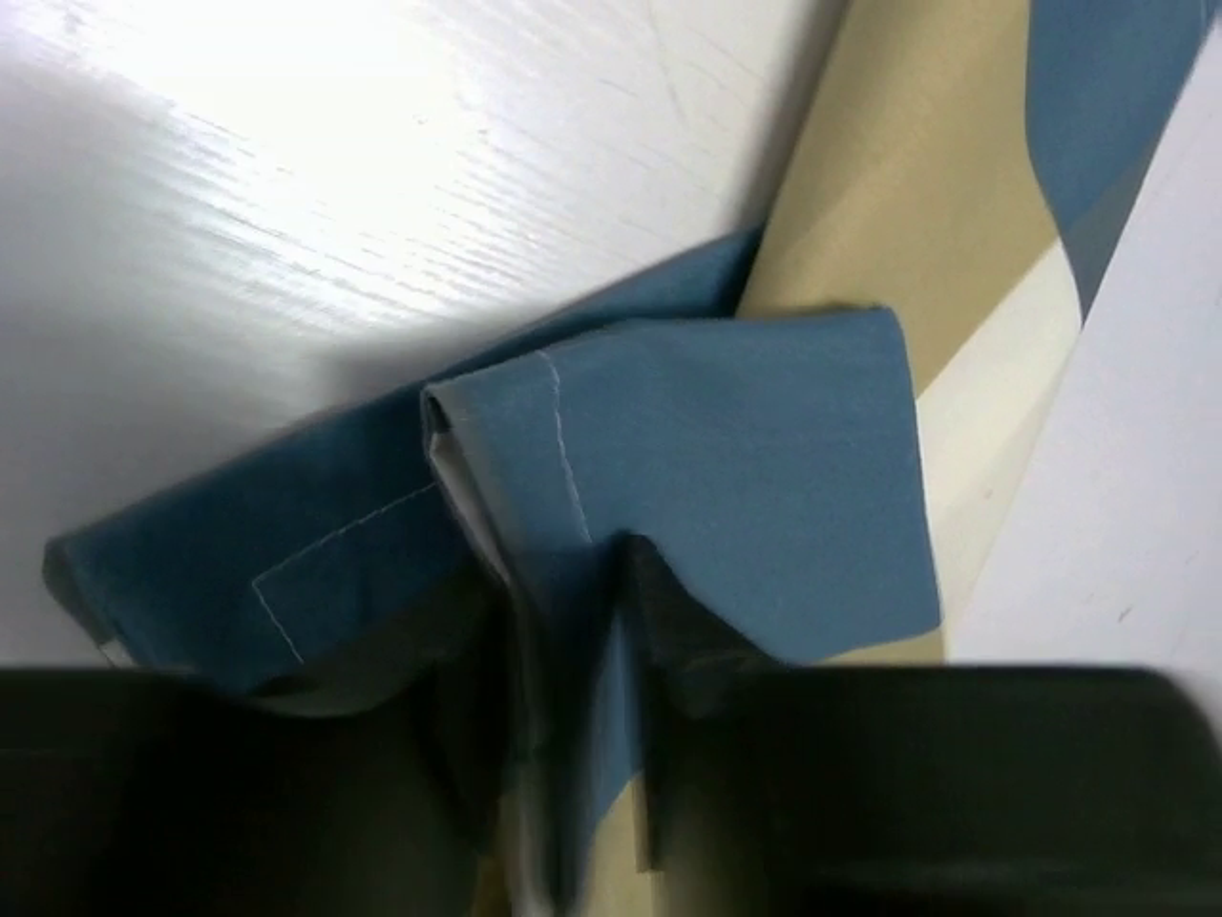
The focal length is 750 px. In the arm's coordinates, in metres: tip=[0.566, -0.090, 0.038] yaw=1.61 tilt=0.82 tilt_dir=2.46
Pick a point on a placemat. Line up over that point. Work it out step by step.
Placemat: pixel (726, 440)
Going straight down, the gripper lands at: (526, 524)
Offset right in the picture ~ 0.025 m
Offset up in the picture ~ 0.023 m
Picture right, in the arm's axes = (cos(yaw), sin(yaw)) = (cos(1.61), sin(1.61)) = (-0.039, 0.999)
Picture up, in the arm's axes = (-sin(yaw), cos(yaw)) = (-0.999, -0.039)
Move = offset right * picture right + offset up * picture up = 0.025 * (-0.039, 0.999) + 0.023 * (-0.999, -0.039) = (-0.024, 0.024) m
Goal = tip + move = (0.566, -0.090) + (-0.024, 0.024) = (0.542, -0.066) m
Distance to move = sqrt((-0.024)**2 + 0.024**2) = 0.034 m
Lined up before moving (within 0.02 m)? 0.034 >= 0.02, so no
